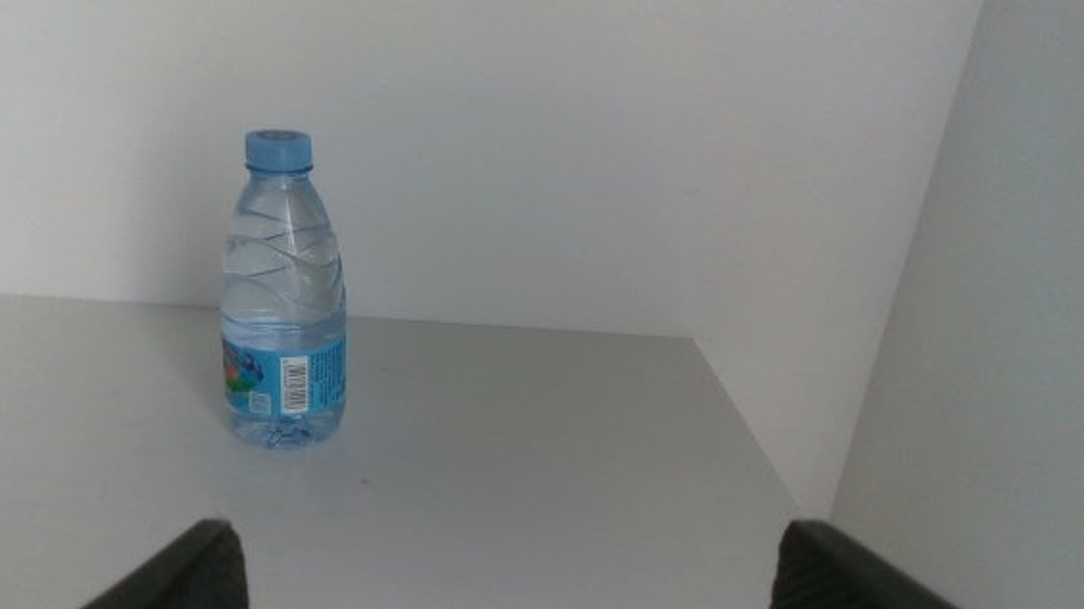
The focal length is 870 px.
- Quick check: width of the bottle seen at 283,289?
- Approx. 6.3 centimetres
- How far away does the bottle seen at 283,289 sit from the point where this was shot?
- Approx. 45.8 centimetres
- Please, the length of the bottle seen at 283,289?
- Approx. 17.1 centimetres
